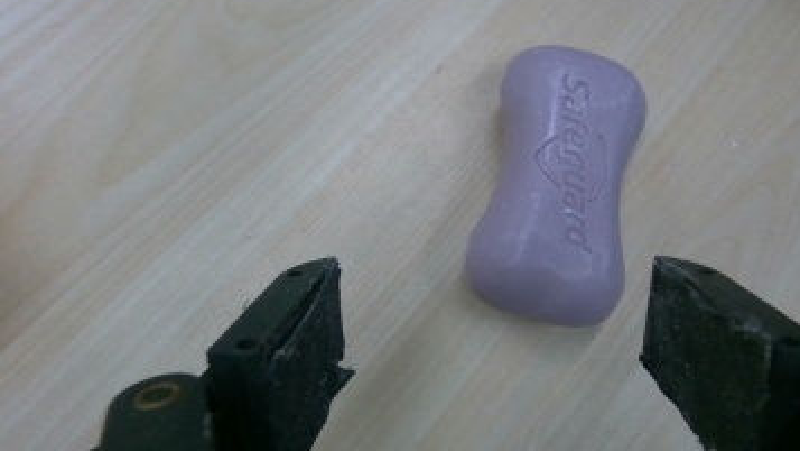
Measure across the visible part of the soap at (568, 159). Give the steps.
Physical size ≈ 8.9 cm
Edge pixels: (534, 317), (591, 54)
Apparent size = √((591 - 534)² + (317 - 54)²) = 269 px
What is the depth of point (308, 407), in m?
0.08
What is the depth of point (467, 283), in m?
0.17
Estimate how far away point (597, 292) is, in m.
0.14
